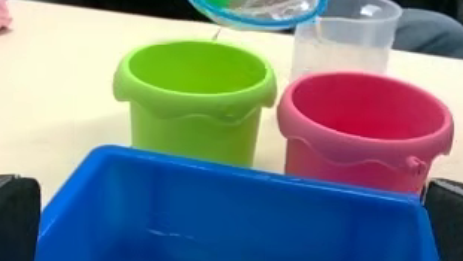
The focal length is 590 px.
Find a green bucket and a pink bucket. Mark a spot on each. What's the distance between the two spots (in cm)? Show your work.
Green bucket: at (189, 96), depth: about 38.3 cm
Pink bucket: at (361, 148), depth: about 34.7 cm
Difference in the image plane: about 10.9 cm
Depth difference = 38.3 - 34.7 = 3.6 cm
Straight-line distance = sqrt(difference in the image plane^2 + depth difference^2) = sqrt(10.9^2 + 3.6^2) = 11.5 cm
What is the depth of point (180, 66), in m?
0.470
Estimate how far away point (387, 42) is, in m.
0.540
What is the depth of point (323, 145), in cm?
35.7
